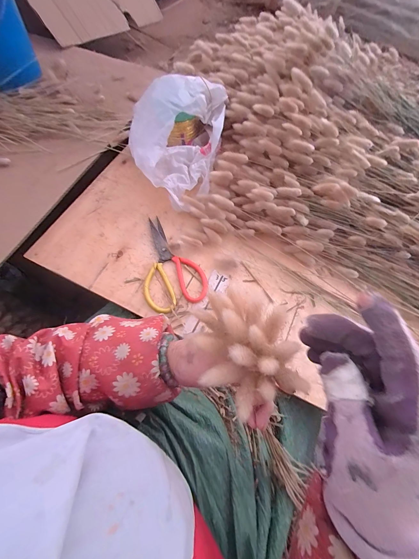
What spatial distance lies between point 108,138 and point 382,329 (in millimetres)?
644

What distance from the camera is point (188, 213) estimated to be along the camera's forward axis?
51.8 cm

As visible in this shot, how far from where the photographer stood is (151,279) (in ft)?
1.542

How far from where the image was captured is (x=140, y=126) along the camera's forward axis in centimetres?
47.3

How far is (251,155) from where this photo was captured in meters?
0.563

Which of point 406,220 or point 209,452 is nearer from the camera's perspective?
point 209,452

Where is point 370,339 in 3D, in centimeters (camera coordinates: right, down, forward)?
(10.5, 3.9, 16.6)

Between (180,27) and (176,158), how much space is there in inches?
38.82

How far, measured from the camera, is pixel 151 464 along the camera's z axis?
0.195 meters

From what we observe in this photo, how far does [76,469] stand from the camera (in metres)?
0.168

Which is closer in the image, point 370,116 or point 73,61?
point 370,116

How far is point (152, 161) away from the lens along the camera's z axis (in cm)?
46.1

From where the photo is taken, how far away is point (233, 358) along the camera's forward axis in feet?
0.610

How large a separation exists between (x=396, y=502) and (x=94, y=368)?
26.3cm

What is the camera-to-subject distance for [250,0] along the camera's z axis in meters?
0.920

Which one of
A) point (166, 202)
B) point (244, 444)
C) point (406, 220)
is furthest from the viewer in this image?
point (166, 202)

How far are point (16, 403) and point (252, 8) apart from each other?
1392 millimetres

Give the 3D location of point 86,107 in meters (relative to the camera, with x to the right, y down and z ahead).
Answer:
(-0.295, -0.413, 0.615)

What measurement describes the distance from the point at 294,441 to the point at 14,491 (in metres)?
0.374

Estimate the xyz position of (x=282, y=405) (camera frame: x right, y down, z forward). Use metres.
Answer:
(0.119, 0.205, 0.417)

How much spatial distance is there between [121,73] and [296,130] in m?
0.537

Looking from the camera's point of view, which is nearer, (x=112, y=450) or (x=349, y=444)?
(x=349, y=444)

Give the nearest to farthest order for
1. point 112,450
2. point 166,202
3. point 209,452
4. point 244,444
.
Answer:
point 112,450
point 209,452
point 244,444
point 166,202
